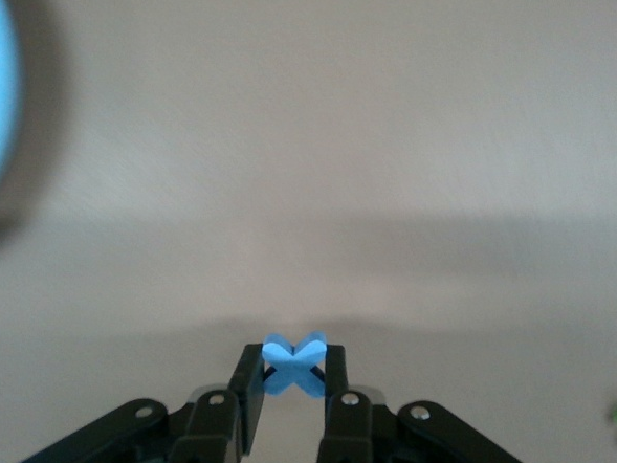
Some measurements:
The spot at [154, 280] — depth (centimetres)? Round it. 20 centimeters
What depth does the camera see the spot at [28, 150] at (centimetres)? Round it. 20 centimeters
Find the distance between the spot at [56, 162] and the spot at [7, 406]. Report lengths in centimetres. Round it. 12 centimeters
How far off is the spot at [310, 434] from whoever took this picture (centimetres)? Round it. 21 centimeters
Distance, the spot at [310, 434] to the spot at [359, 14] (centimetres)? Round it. 21 centimeters
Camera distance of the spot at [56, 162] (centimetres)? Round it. 20 centimeters
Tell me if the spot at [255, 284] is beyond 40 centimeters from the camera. nope
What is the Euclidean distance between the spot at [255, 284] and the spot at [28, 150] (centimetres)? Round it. 13 centimeters
